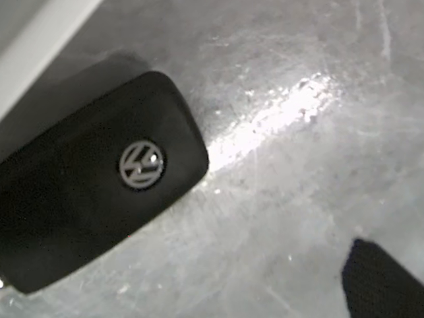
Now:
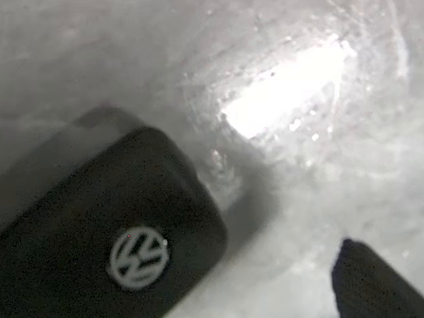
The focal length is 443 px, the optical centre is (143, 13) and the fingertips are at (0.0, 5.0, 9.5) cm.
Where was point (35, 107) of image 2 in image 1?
[111, 46]
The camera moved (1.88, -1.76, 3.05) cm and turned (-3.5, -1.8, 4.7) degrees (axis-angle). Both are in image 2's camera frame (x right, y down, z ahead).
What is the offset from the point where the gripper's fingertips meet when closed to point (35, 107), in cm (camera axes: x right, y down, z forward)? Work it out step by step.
Match in image 1: (111, 46)
Lens distortion: small
Without the rotation = (111, 46) rotated by (3.5, 1.8, -4.7) degrees = (127, 21)
Disparity in x = 127 - 35 = 92 px
Pixels from centre = 127 - 143 = -16 px
Depth = (focal length × move right - pixels from centre × move ahead) / disparity = (443 × 1.88 - (-16) × 3.05) / 92 = (832.84 - (-48.8)) / 92 = 881.64 / 92 = 9.6 cm
Right of the camera = (x - centre x) × depth / focal length = (35 - 143) × 9.6 / 443 = -2.3 cm
Down from the camera = (y - centre y) × depth / focal length = (107 - 13) × 9.6 / 443 = 2.0 cm
From the fingertips = (right, down, depth) - fingertips = (-2.3, 2.0, 9.6) - (0.0, 5.0, 9.5) = (-2.3, -3.0, 0.1) cm
Would closing now pinch that exact spot? no
